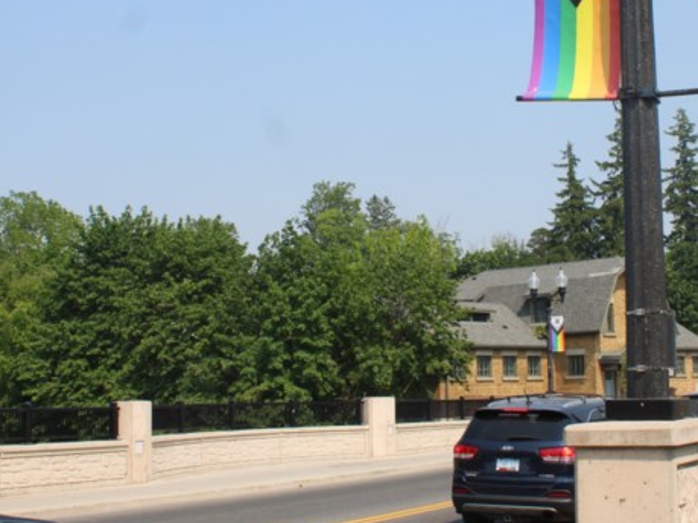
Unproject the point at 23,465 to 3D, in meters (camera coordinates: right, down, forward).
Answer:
(-5.88, 3.68, 20.20)

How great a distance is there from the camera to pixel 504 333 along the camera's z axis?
212 feet

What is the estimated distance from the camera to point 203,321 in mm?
51452

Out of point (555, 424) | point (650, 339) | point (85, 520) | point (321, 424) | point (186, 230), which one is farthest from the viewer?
point (186, 230)

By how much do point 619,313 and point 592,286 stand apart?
11.1 feet

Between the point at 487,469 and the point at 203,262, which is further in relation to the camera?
the point at 203,262

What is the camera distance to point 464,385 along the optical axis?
186 ft

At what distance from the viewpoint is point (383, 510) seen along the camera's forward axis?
59.0 ft

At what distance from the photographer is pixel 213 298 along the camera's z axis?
51.7 metres

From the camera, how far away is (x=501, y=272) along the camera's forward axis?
76757 mm

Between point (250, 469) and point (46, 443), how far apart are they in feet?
19.5

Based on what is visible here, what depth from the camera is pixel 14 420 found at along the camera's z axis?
68.3 ft

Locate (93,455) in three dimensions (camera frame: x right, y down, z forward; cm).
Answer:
(-493, 373, 2157)

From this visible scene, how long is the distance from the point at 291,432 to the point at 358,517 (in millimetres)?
11034

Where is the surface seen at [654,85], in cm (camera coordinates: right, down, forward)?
(189, -109, 678)

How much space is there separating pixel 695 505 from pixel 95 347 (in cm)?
4847

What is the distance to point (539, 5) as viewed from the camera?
7.23 meters

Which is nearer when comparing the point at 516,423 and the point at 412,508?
the point at 516,423

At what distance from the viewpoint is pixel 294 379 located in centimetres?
4569

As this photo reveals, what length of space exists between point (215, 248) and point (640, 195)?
47.8 meters

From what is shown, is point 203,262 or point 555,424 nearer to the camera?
point 555,424

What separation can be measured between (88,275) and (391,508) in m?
38.6

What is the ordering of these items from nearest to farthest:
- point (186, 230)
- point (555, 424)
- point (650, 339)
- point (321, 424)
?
point (650, 339) → point (555, 424) → point (321, 424) → point (186, 230)
